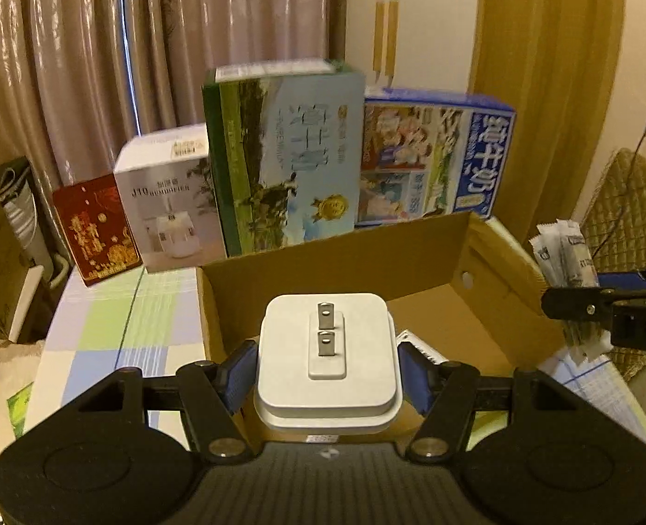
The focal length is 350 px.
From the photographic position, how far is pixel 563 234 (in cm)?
17.1

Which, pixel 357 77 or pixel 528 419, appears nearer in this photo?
pixel 528 419

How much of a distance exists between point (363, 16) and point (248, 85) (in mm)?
836

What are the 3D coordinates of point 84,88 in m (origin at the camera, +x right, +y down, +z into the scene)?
(-0.939, -0.681, 0.993)

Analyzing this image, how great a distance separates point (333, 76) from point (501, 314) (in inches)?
14.25

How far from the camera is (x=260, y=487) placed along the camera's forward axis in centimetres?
4.9

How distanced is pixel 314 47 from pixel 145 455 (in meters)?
1.40

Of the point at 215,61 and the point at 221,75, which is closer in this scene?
the point at 221,75

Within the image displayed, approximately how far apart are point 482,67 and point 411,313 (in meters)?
0.47

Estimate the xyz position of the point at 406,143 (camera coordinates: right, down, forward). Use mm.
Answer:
(129, -185, 505)

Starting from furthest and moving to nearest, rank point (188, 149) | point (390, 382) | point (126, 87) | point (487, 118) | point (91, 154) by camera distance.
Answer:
point (91, 154) → point (126, 87) → point (487, 118) → point (188, 149) → point (390, 382)

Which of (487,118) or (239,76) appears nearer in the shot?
(239,76)

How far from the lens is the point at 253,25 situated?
3.374 feet

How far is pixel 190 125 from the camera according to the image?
1224 millimetres

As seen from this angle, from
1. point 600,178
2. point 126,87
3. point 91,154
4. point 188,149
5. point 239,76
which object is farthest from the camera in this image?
point 91,154

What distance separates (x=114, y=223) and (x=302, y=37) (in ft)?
3.55

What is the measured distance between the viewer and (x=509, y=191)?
2.408 ft

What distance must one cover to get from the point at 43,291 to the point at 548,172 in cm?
172.4

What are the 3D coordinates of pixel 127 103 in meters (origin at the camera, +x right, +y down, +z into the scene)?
(-0.745, -0.605, 1.066)

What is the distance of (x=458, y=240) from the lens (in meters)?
0.43

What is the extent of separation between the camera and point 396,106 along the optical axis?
46.5 centimetres

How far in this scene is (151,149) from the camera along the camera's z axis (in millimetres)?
416

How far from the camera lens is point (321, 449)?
6.0 centimetres
